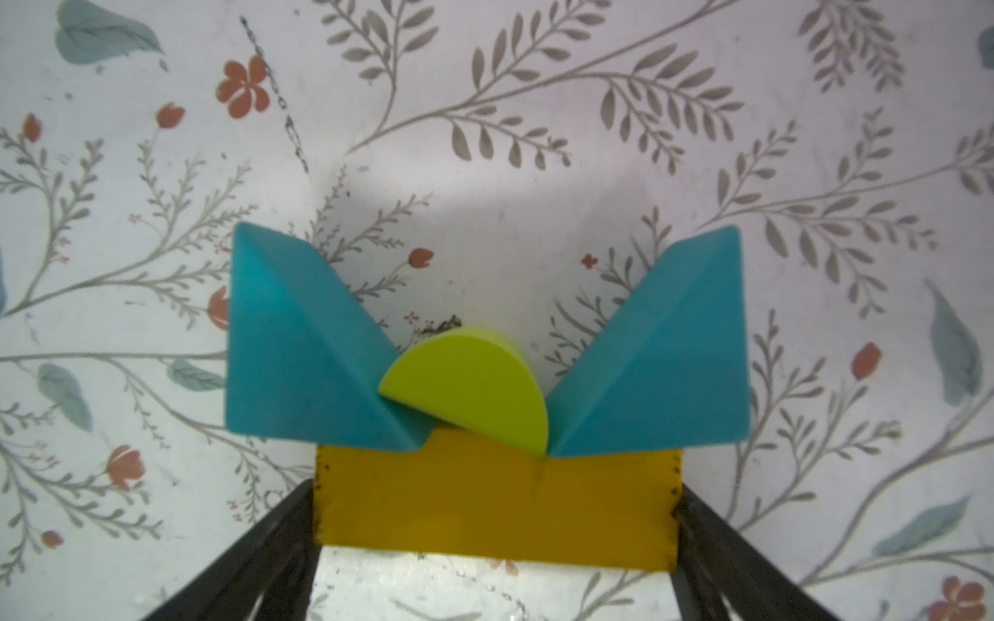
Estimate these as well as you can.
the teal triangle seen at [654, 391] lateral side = right
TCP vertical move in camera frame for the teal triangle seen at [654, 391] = up
